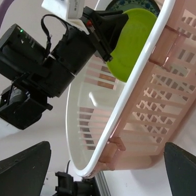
Before grasping the rack located at (x=191, y=45), does the gripper need to go left?
Answer:
no
How should I move, left or right, to get my gripper in line with the green plate located at (x=133, y=38)?
Answer:
right
